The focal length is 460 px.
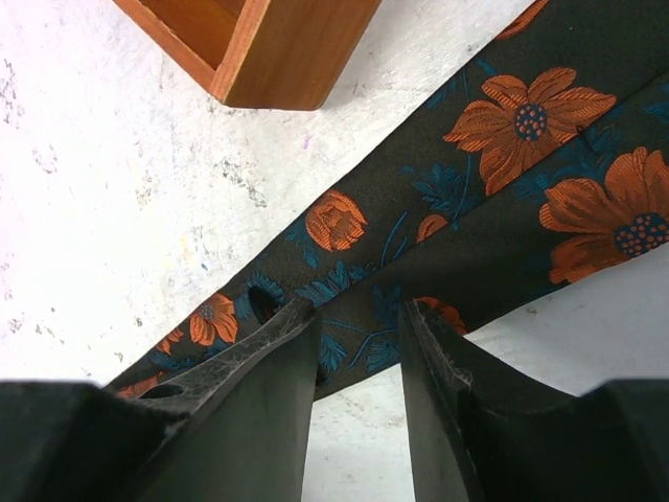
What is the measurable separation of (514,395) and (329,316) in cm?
11.8

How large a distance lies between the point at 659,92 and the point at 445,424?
9.9 cm

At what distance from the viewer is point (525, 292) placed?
139 mm

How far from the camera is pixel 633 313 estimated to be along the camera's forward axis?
0.414 feet

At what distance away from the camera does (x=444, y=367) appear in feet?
0.278

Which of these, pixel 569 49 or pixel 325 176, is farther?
pixel 325 176

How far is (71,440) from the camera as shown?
3.3 cm

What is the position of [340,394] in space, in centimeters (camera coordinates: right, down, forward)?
(0.3, 6.2, 19.6)

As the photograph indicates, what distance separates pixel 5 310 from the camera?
358mm

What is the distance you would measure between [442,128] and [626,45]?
5.3cm

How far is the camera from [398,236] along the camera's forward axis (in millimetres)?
159

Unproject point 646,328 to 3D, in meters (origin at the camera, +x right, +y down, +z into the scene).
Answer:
(0.091, 0.023, 0.125)

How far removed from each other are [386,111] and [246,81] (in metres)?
0.050

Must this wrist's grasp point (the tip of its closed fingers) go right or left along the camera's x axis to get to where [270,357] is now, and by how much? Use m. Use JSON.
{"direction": "left", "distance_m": 0.021}

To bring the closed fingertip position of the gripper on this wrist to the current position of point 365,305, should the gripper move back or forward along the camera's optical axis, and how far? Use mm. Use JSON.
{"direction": "forward", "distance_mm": 22}

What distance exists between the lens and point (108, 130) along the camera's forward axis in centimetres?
23.9

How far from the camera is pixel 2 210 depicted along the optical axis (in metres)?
0.323

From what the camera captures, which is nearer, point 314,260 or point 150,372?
point 314,260

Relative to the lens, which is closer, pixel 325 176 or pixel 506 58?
pixel 506 58

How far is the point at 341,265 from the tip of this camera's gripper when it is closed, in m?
0.027

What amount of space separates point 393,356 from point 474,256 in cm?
5.4

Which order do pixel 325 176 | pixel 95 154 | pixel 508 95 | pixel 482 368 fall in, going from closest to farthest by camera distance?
pixel 482 368 < pixel 508 95 < pixel 325 176 < pixel 95 154

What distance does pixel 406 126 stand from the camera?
149mm

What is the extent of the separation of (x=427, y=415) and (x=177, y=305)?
0.592 feet

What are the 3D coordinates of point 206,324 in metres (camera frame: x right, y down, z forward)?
(-0.061, 0.035, 0.222)

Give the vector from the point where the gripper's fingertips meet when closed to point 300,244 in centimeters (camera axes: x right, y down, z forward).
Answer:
(-2.1, -2.1, 3.2)

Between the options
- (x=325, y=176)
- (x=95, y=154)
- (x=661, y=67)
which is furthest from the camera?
(x=95, y=154)
